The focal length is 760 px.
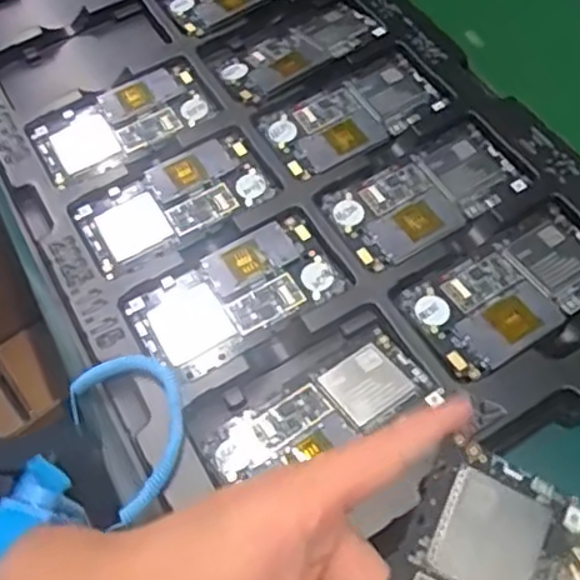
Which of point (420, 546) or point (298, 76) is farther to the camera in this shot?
point (298, 76)

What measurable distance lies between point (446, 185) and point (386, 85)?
0.310 ft

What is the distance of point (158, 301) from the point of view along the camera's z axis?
0.468m

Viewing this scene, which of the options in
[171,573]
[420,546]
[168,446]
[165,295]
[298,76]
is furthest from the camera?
[298,76]

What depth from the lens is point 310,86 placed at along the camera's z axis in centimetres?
53.7

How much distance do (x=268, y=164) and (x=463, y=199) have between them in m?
0.131

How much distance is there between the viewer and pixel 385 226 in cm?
48.6

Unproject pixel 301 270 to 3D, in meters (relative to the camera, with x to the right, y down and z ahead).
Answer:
(0.007, -0.013, 0.475)

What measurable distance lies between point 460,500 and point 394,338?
0.146 m

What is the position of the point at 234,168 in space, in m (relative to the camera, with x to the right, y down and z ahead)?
(-0.039, -0.084, 0.515)

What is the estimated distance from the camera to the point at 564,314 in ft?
1.465

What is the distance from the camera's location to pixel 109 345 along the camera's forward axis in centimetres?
44.7

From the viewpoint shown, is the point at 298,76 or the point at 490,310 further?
the point at 298,76

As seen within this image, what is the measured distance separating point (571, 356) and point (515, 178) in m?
0.125

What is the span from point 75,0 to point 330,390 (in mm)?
393

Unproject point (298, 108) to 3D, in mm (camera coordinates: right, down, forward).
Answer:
(6, -130, 531)

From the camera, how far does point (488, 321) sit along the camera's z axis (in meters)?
0.443

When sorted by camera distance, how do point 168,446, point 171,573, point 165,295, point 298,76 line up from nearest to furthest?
point 171,573 → point 168,446 → point 165,295 → point 298,76

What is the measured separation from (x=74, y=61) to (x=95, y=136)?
3.82 inches

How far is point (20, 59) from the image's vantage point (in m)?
0.573

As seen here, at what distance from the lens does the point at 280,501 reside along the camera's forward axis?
0.283 m

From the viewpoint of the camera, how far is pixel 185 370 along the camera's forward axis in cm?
44.4
